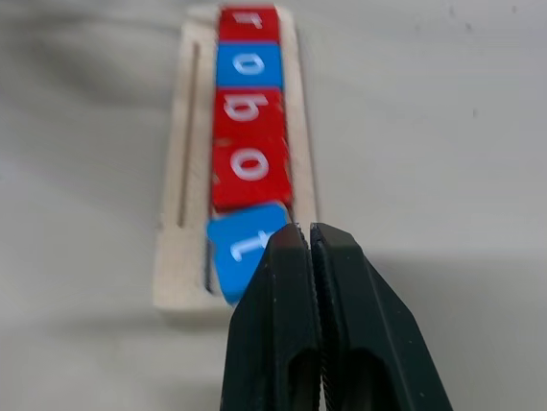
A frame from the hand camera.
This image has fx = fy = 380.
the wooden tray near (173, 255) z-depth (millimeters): 148
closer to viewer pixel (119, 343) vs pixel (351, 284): pixel (351, 284)
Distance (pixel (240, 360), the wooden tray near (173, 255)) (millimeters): 92
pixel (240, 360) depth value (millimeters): 62
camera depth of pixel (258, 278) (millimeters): 75
